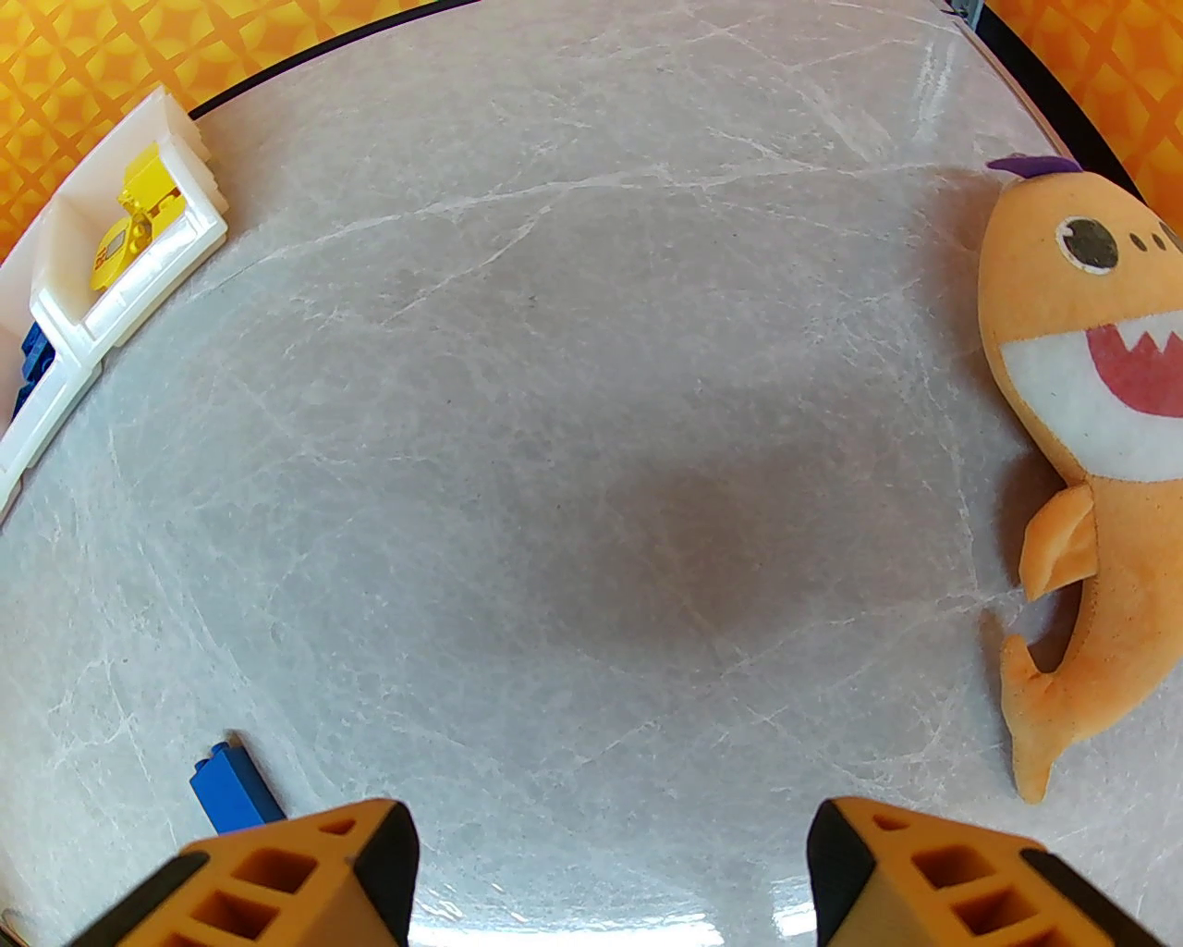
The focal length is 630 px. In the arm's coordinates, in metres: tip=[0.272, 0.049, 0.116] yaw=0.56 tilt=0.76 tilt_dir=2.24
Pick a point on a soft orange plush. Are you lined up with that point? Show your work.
Soft orange plush: at (1082, 271)
Where the gripper would land if it went straight down: (640, 743)
Gap right in the image ≈ 0.151 m
Gap up in the image ≈ 0.131 m
Image right, in the arm's axes = (cos(yaw), sin(yaw)) = (cos(0.56), sin(0.56)) = (0.847, 0.531)
Image up, in the arm's axes = (-sin(yaw), cos(yaw)) = (-0.531, 0.847)
Move = gap right × image right + gap up × image up = 0.151 × (0.847, 0.531) + 0.131 × (-0.531, 0.847) = (0.058, 0.191) m
Goal = tip + move = (0.272, 0.049) + (0.058, 0.191) = (0.330, 0.240) m
Distance to move = √(0.058² + 0.191²) = 0.200 m
Lined up (within 0.02 m)? 0.200 ≥ 0.02, so no
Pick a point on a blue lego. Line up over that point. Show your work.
Blue lego: at (227, 784)
Where the gripper would land if it went straight down: (640, 743)
Gap right in the image ≈ -0.169 m
Gap up in the image ≈ -0.032 m
Image right, in the arm's axes = (cos(yaw), sin(yaw)) = (cos(0.56), sin(0.56)) = (0.847, 0.531)
Image up, in the arm's axes = (-sin(yaw), cos(yaw)) = (-0.531, 0.847)
Move = gap right × image right + gap up × image up = -0.169 × (0.847, 0.531) + (-0.032) × (-0.531, 0.847) = (-0.126, -0.117) m
Goal = tip + move = (0.272, 0.049) + (-0.126, -0.117) = (0.146, -0.068) m
Distance to move = √((-0.126)² + (-0.117)²) = 0.172 m
Lined up to begin with (within 0.02 m)? 0.172 ≥ 0.02, so no
